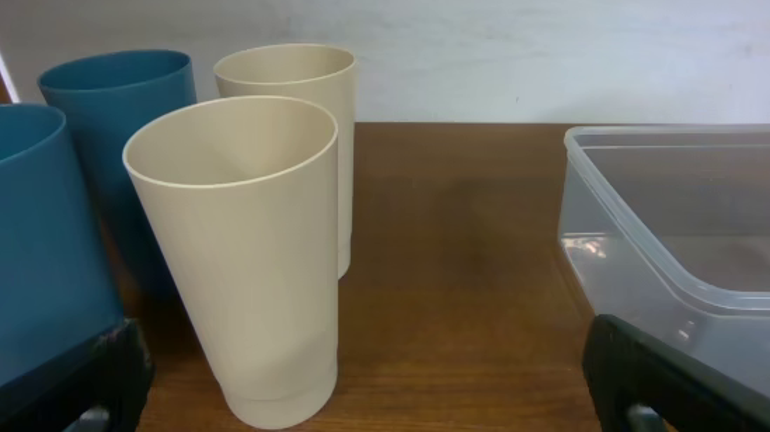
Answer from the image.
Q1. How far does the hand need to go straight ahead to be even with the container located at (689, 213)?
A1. 26.5 centimeters

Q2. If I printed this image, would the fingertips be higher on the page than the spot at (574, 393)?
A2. yes

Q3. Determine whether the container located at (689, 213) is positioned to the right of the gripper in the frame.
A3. yes

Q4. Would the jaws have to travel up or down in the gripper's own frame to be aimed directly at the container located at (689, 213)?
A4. down

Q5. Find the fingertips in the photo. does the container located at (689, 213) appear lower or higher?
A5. higher

